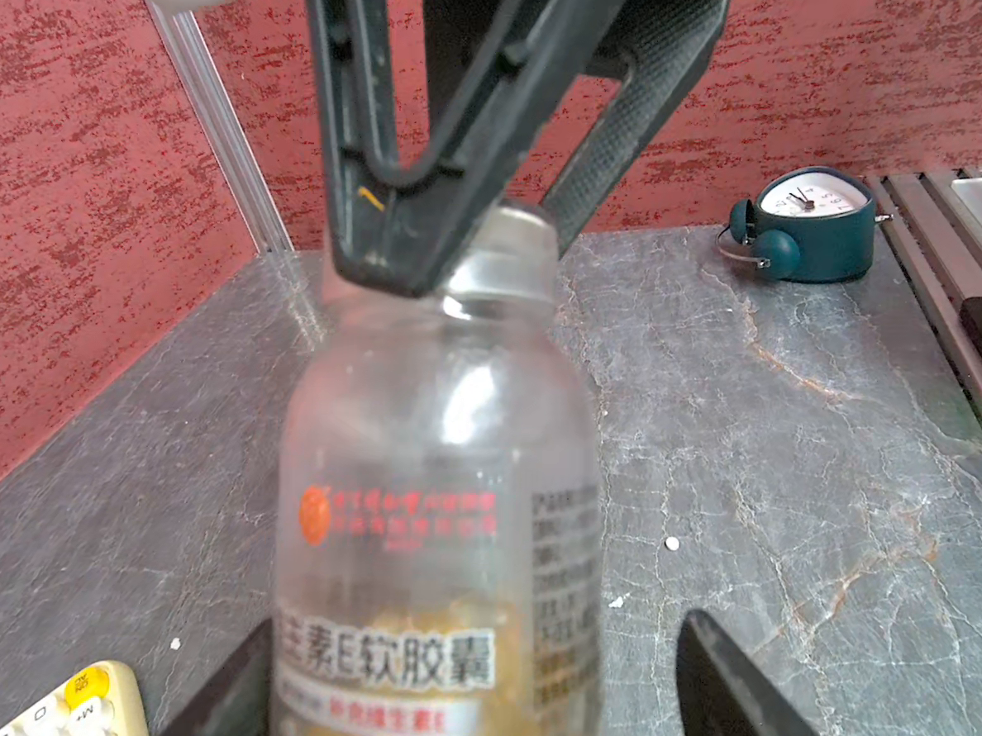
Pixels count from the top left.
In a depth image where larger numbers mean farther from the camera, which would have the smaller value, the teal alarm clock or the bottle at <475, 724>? the bottle
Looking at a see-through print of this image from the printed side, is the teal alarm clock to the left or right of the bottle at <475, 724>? right
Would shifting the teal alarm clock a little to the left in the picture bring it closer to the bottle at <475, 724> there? yes
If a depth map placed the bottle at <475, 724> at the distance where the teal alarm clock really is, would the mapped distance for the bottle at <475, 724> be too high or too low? too high
